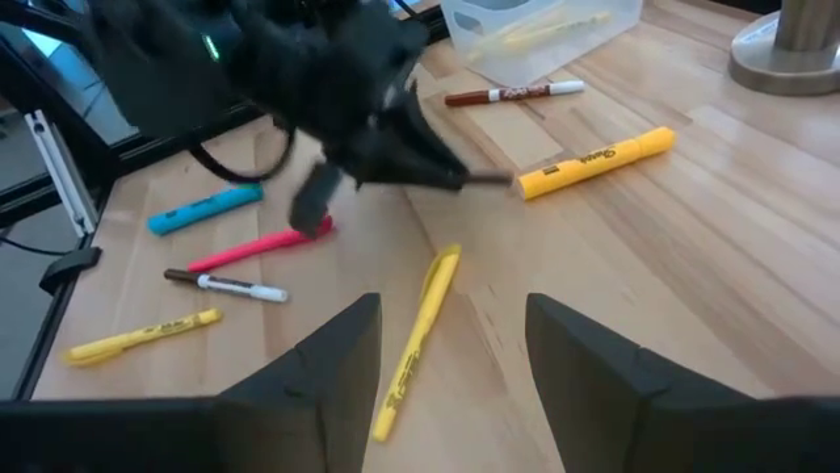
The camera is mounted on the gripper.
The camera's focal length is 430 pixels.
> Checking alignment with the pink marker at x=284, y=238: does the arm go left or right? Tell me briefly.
Left for the pink marker at x=284, y=238.
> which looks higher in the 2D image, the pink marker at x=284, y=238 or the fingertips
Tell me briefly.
The pink marker at x=284, y=238 is higher in the 2D image.
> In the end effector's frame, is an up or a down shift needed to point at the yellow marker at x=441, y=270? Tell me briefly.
Move the gripper down.
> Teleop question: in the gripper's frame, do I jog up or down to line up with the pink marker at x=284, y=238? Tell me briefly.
It's down in the gripper's frame.
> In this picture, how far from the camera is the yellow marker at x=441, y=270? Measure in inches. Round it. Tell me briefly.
Depth: 11 in.
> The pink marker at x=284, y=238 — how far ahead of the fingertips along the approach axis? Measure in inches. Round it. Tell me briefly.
About 10 in, forward only.
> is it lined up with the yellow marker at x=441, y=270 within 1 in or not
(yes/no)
No.
